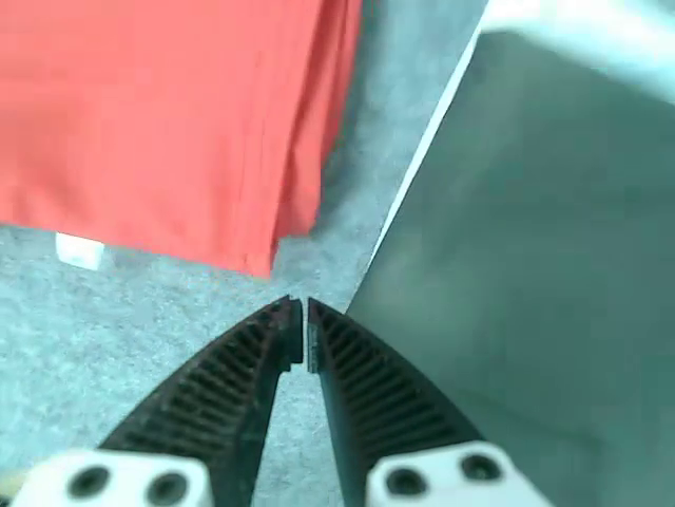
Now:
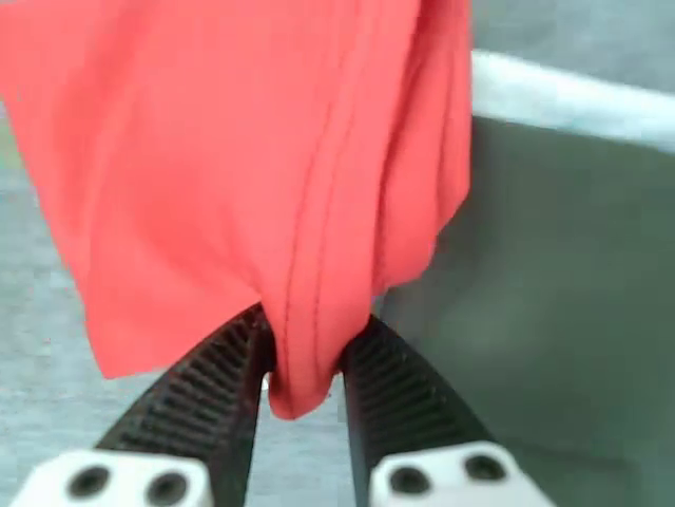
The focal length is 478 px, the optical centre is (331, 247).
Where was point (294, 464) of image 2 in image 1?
hidden
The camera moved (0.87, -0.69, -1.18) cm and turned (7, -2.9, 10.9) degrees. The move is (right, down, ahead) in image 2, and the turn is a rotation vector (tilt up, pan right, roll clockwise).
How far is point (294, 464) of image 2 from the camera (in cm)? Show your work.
In image 1: hidden, so can't triangulate
Depth ≈ 24.9 cm
